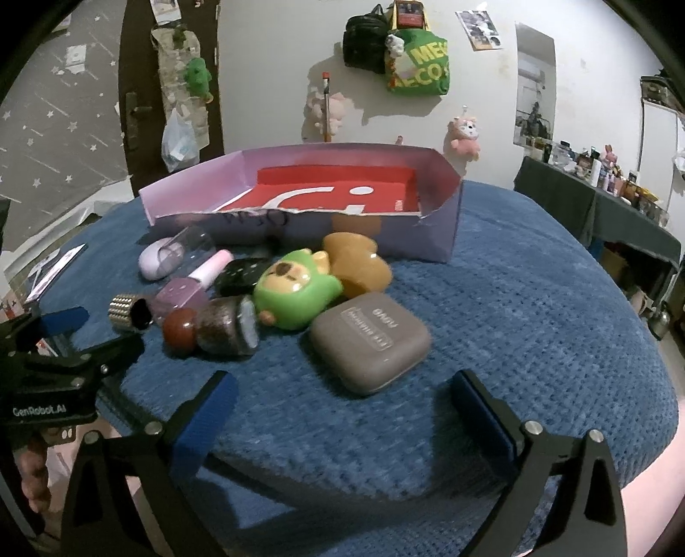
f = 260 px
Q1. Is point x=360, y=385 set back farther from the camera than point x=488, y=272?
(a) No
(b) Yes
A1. (a) No

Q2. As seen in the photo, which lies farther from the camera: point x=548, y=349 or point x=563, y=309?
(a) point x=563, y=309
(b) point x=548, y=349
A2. (a) point x=563, y=309

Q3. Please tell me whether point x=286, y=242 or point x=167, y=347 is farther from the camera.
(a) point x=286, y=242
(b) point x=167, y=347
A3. (a) point x=286, y=242

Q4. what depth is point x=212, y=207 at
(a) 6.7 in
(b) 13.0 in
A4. (b) 13.0 in

